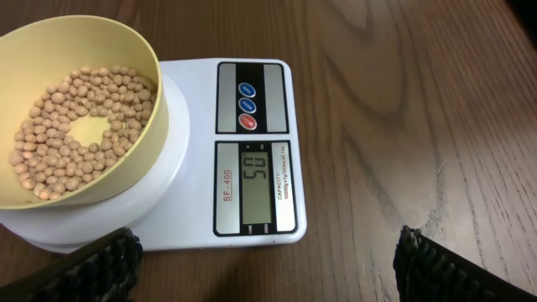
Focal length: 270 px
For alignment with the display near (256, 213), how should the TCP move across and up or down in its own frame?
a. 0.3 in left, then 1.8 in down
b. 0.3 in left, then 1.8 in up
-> a. 0.3 in left, then 1.8 in down
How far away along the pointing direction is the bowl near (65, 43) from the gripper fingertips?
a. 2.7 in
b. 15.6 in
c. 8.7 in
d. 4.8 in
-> d. 4.8 in
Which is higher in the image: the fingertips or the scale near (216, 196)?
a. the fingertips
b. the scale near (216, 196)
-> b. the scale near (216, 196)
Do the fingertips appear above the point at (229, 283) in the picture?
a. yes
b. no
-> a. yes
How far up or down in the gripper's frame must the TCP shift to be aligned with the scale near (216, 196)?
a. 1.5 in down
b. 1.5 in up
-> a. 1.5 in down
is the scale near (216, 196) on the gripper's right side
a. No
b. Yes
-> a. No
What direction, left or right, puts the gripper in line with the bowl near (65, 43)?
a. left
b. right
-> a. left
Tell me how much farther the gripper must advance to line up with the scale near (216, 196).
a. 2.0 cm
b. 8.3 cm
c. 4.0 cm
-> b. 8.3 cm
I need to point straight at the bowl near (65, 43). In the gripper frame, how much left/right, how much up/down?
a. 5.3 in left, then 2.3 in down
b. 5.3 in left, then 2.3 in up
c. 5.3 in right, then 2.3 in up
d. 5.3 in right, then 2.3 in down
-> b. 5.3 in left, then 2.3 in up
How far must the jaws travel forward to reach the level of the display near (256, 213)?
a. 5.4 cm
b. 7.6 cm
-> b. 7.6 cm
